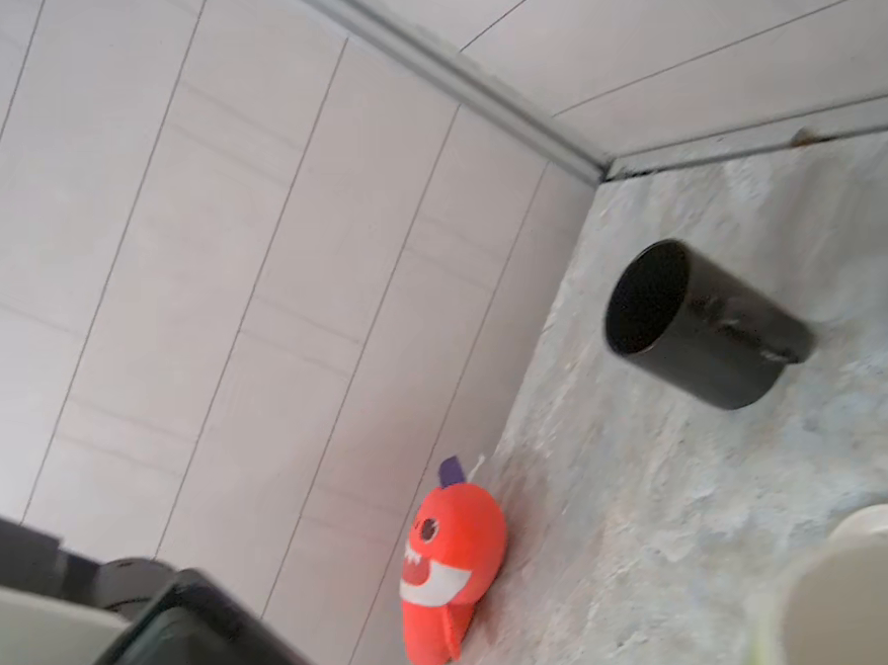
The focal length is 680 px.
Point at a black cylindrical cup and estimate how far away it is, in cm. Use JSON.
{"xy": [697, 328], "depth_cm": 43.4}
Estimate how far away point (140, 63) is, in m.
0.657
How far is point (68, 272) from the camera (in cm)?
67.0
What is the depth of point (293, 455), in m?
0.776
